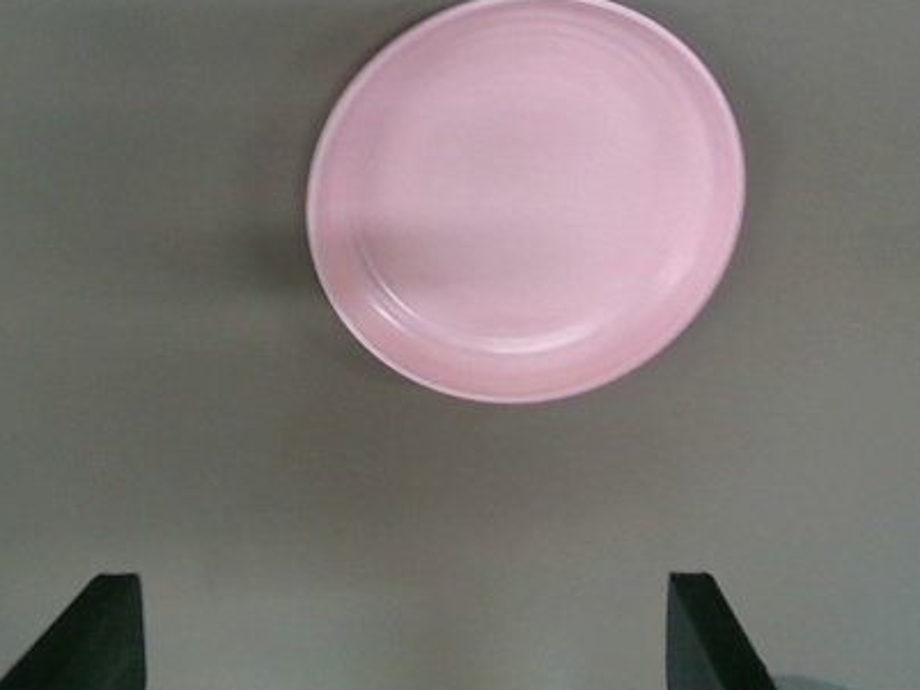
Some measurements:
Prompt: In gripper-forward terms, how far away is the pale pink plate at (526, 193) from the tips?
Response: Approximately 263mm.

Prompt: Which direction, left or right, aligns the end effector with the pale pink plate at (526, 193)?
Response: It's right for the pale pink plate at (526, 193).

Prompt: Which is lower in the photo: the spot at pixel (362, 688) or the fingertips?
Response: In the photo, the spot at pixel (362, 688) appears lower than the fingertips.

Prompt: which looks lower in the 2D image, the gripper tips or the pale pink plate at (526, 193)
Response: In the 2D image, the gripper tips appear lower than the pale pink plate at (526, 193).

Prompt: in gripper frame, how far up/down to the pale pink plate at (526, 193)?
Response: It's 70mm up.

